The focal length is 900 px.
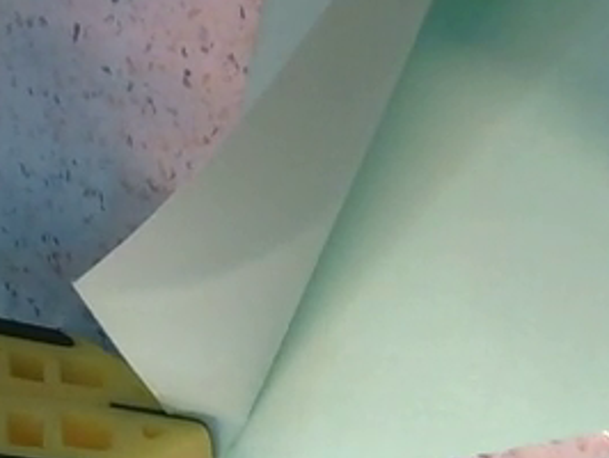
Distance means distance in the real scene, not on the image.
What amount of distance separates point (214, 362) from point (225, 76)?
0.187 ft

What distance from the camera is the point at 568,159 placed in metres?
0.146

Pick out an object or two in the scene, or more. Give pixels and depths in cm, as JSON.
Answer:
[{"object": "sheet", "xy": [552, 117], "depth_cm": 14.6}]

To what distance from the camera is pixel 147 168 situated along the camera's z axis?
0.649 ft

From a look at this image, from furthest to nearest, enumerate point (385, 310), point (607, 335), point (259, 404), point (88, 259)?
point (88, 259), point (259, 404), point (385, 310), point (607, 335)

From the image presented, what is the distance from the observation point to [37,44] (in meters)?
0.211

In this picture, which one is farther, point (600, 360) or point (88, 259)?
point (88, 259)

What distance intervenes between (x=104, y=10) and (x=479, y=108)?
89 millimetres

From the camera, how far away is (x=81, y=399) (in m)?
0.178

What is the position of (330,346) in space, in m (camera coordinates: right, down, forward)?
(0.005, 0.023, 0.179)

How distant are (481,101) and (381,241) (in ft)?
0.103

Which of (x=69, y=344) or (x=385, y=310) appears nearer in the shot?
(x=385, y=310)

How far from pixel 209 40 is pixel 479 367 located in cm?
8.1

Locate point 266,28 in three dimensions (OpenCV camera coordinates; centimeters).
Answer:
(-0.8, -3.8, 17.2)

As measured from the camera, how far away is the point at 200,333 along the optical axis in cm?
17.1

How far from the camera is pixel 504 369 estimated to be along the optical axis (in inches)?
6.26

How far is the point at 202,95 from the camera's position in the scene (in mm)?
184

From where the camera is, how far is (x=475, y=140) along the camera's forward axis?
153 mm
